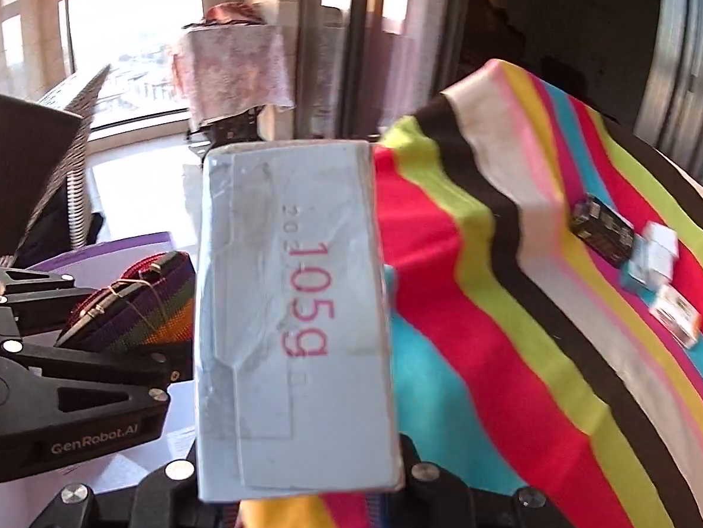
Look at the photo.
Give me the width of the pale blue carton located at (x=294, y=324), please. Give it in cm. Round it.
Best guess: 4 cm.
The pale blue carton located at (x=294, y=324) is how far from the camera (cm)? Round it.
About 7 cm from the camera.
